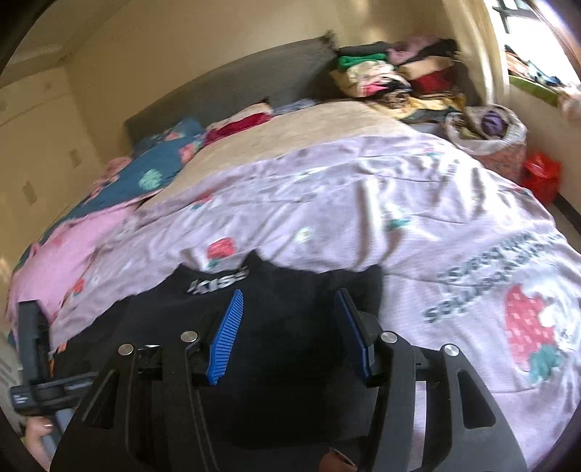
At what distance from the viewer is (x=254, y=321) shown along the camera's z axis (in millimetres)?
226

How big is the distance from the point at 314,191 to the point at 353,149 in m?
0.190

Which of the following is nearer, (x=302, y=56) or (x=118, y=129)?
(x=302, y=56)

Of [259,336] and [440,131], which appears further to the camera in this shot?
[440,131]

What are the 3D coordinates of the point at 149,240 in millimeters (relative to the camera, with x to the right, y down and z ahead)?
(-343, 6, 474)

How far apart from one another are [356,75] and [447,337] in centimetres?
149.8

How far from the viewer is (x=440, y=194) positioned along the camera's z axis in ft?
0.969

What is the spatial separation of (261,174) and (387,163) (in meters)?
0.311

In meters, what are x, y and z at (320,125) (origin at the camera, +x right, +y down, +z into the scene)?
(0.137, -0.492, 0.878)

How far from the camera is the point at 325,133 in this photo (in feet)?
2.500

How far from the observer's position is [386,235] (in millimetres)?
271

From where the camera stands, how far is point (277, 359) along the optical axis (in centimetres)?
18.8

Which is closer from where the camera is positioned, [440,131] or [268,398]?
[268,398]

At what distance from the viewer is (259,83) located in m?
1.499

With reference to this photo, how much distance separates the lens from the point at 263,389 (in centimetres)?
16.9

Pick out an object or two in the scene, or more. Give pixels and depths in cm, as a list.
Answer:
- bed (363, 203): 34.0 cm

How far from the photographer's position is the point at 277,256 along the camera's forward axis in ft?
1.021

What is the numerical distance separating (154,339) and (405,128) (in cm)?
82.6
